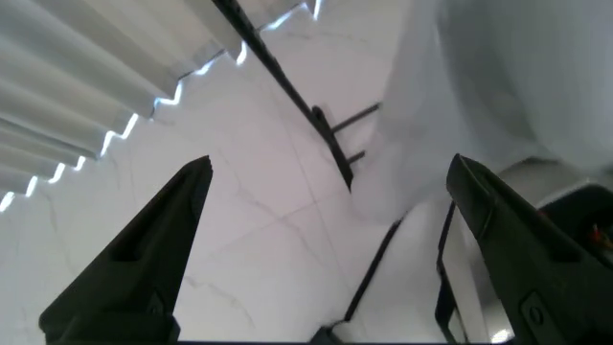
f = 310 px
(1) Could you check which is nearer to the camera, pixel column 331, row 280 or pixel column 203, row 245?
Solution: pixel column 331, row 280
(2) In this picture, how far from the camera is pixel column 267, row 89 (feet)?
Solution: 4.6 ft
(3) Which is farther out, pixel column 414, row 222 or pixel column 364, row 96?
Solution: pixel column 364, row 96
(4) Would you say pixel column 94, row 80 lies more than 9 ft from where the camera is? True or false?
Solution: false
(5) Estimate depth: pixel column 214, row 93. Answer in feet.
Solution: 4.9 ft
